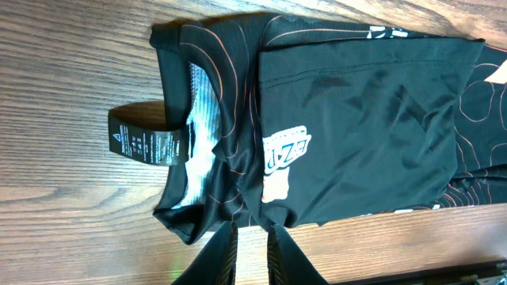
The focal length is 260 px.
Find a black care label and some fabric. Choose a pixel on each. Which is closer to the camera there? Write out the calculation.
Black care label: pixel (157, 147), depth ≈ 15.9 cm
Fabric: pixel (344, 146), depth ≈ 20.3 cm
Comparison: 15.9 < 20.3
Answer: black care label
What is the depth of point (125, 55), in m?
0.136
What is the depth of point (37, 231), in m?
0.195
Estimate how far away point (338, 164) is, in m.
0.212
